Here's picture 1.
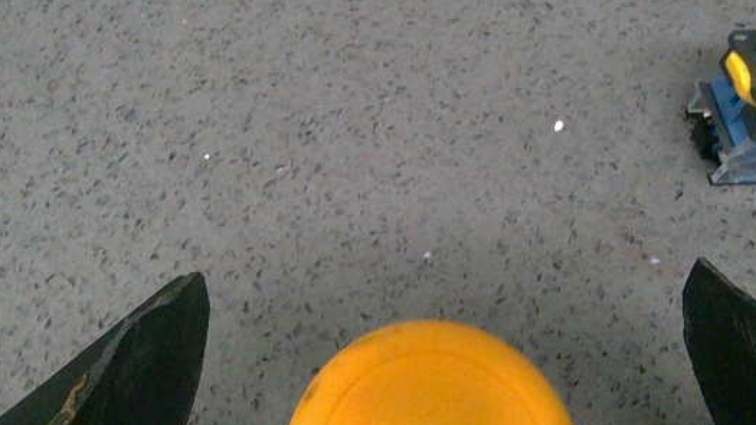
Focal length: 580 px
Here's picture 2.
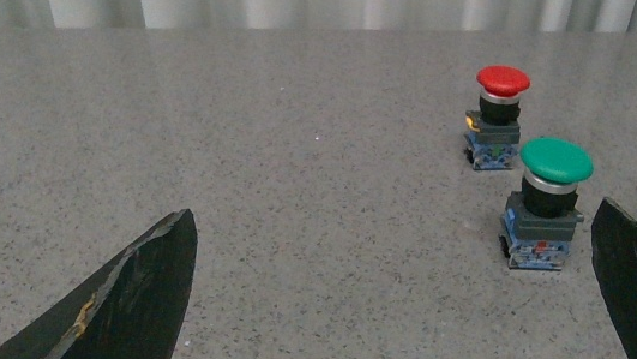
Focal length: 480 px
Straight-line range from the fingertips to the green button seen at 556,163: eighteen centimetres.
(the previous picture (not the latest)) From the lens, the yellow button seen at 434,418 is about seven centimetres away.
